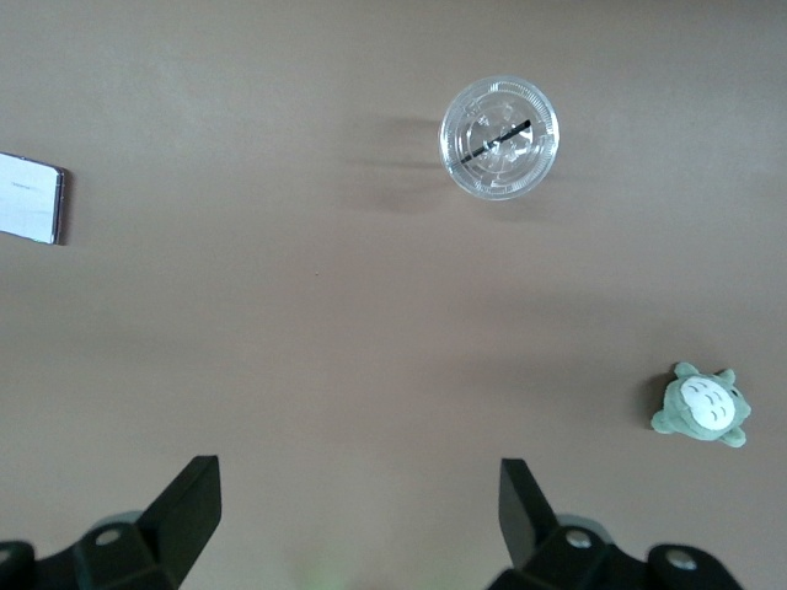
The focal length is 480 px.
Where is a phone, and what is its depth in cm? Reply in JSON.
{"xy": [31, 184], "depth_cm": 51.5}
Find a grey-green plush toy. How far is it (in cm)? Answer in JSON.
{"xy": [706, 408], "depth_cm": 53.5}
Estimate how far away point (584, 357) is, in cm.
58.8
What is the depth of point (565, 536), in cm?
10.5
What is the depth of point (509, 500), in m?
0.136
